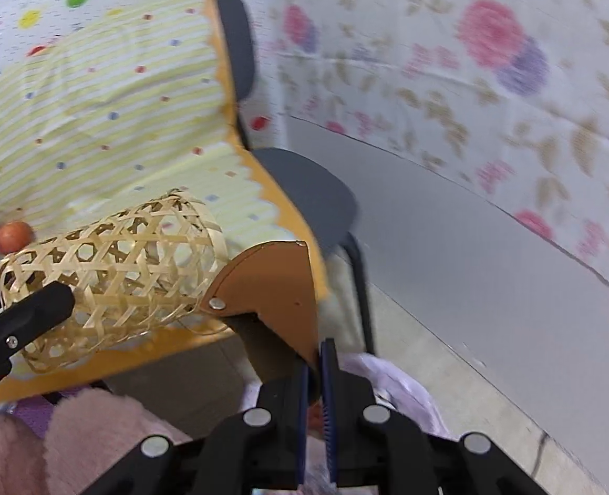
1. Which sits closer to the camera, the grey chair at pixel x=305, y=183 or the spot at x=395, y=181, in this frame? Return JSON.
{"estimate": "grey chair at pixel x=305, y=183"}
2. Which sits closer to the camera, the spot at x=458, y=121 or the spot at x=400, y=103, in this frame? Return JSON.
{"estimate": "spot at x=458, y=121"}
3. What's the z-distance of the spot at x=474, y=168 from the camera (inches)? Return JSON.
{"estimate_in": 18.6}
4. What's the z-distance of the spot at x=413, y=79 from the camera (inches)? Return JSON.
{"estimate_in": 19.3}
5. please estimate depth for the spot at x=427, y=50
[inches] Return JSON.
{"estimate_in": 17.0}
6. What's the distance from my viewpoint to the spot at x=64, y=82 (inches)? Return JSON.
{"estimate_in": 15.9}
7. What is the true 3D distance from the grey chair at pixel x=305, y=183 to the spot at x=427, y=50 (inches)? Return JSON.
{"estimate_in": 12.3}
